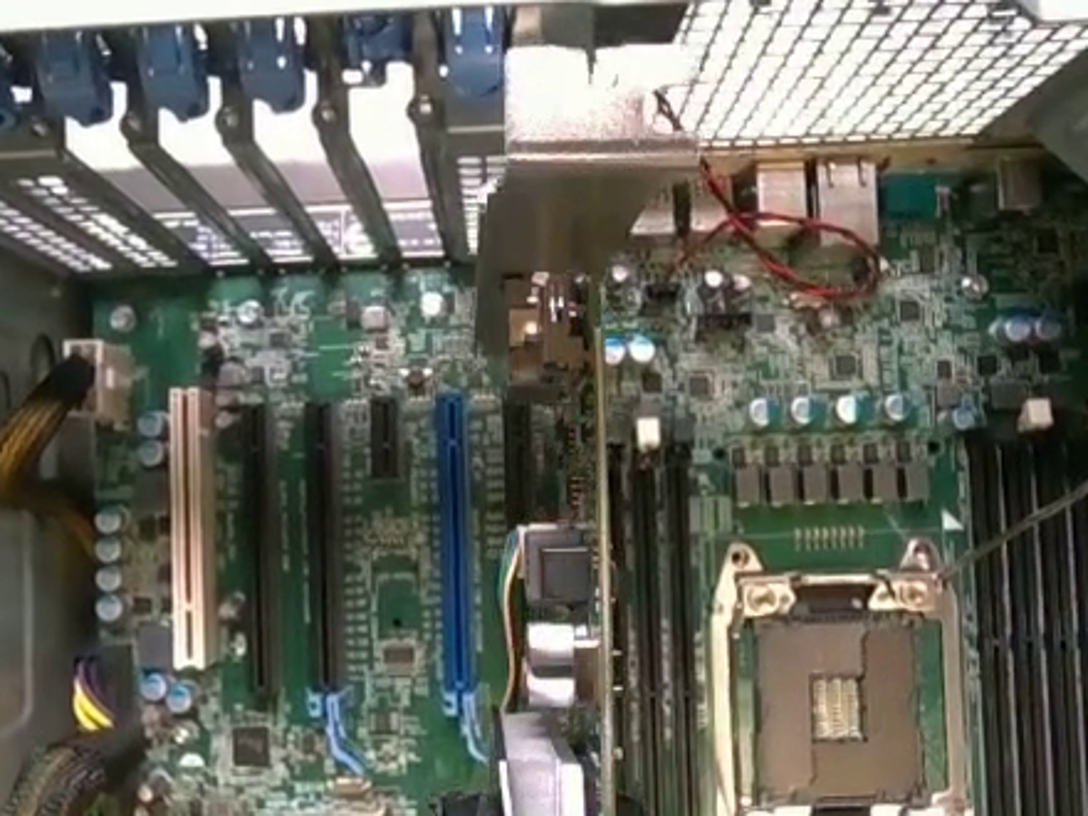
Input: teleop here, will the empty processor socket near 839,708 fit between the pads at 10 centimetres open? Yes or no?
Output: yes
